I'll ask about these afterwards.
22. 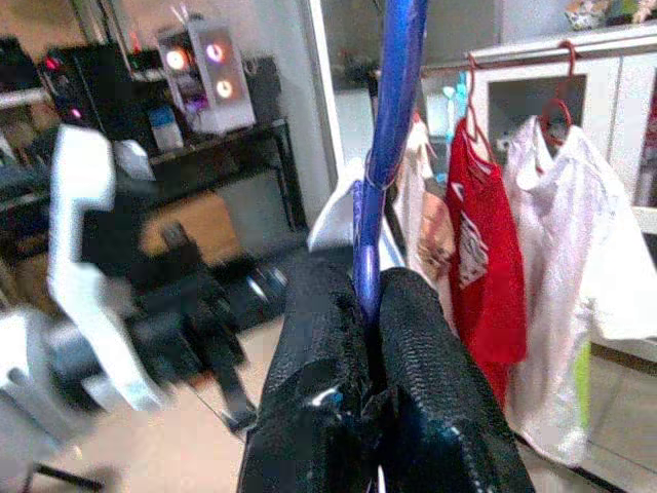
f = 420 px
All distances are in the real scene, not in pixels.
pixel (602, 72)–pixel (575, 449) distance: 30.3 inches
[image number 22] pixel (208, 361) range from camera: 7.1 inches
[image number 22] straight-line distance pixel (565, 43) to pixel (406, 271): 24.1 inches
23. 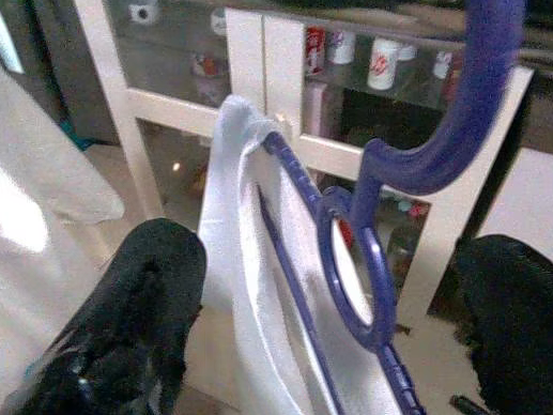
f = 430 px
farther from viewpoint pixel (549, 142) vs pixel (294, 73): Pixel (294, 73)
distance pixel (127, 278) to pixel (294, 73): 24.6 inches
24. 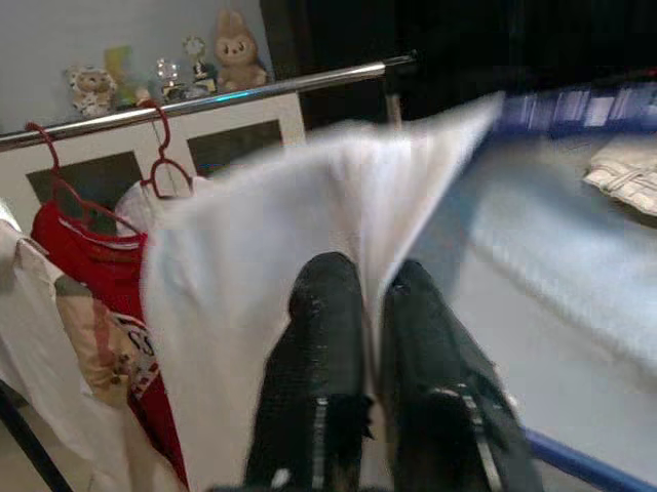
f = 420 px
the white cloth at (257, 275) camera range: 4.8 inches
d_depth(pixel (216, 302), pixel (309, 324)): 2.4 inches
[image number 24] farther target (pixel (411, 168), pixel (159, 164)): Pixel (159, 164)
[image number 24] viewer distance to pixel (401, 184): 3.7 inches
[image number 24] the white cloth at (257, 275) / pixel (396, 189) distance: 2.0 inches
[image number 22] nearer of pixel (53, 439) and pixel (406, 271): Pixel (406, 271)
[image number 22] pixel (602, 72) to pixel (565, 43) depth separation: 13.7 inches
